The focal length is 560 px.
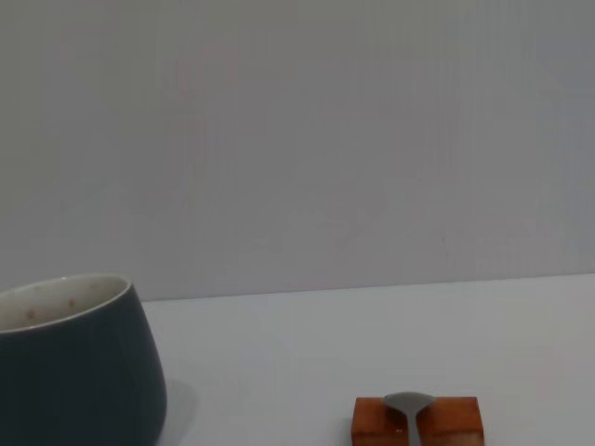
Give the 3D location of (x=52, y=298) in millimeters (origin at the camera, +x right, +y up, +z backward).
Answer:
(-139, -41, -315)

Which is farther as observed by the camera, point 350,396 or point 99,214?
point 99,214

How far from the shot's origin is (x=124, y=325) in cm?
27.8

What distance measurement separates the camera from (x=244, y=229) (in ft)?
1.66

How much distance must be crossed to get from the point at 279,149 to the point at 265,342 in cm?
16.6

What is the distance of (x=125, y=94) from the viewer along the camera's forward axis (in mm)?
475

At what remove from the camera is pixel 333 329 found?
0.42 m

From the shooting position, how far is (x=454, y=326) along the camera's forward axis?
40.8cm

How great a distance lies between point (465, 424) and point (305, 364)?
0.14 m

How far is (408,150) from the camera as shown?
473 millimetres

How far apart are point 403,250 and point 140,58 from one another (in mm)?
276

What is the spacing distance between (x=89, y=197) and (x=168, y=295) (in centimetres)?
11.5

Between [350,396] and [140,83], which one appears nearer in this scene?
[350,396]

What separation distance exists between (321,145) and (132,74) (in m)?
0.17

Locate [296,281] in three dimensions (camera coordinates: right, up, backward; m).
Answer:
(-0.007, -0.052, -0.515)

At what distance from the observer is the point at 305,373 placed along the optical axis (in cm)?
35.9

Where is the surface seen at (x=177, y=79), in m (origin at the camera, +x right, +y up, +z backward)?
(-0.105, 0.120, -0.469)

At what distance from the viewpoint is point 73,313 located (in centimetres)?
31.9

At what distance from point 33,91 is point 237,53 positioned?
178 mm

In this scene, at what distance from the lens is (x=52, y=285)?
316 millimetres
